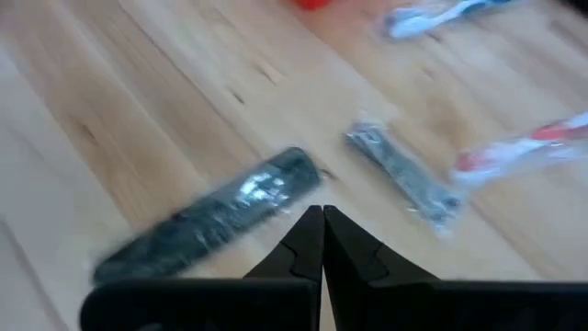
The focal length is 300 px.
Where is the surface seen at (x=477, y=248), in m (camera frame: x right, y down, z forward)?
(0.106, 0.047, 0.172)

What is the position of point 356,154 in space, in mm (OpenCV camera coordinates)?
(39, -8, 188)

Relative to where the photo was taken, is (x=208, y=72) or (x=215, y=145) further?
(x=208, y=72)

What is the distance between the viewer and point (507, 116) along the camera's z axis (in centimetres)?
21.5

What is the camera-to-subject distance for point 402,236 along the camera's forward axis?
0.558 feet

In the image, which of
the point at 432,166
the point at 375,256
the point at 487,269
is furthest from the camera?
the point at 432,166

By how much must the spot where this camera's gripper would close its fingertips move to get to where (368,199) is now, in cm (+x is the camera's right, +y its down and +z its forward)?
(3.3, 0.1, 6.8)

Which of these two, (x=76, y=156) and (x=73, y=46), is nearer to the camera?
(x=76, y=156)

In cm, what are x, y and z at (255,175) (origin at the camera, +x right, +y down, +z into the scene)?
(-2.3, 0.5, 17.5)

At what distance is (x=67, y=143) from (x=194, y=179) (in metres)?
0.08

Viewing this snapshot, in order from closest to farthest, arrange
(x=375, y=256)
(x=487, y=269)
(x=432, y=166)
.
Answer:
1. (x=375, y=256)
2. (x=487, y=269)
3. (x=432, y=166)

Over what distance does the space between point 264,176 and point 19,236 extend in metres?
0.13

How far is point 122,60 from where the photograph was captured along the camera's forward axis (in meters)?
0.20

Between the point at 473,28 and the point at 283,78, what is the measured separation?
17.4 cm

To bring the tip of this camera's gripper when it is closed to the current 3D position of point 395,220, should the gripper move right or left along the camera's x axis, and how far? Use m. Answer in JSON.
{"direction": "right", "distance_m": 0.048}

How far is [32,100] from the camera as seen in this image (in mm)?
180

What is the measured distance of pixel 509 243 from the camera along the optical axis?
17.5 centimetres

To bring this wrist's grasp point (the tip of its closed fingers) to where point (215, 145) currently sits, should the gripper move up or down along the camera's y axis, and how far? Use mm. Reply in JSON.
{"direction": "up", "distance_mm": 31}

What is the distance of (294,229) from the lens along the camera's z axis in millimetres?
84

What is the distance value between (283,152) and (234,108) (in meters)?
0.04

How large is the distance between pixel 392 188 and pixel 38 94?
0.23 m

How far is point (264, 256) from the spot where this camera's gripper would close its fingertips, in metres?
0.06

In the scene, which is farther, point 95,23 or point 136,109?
point 95,23

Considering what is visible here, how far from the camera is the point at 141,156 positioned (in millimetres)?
173

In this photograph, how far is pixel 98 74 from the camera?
19.3 cm

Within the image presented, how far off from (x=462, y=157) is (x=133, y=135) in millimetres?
208

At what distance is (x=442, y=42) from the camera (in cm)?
23.9
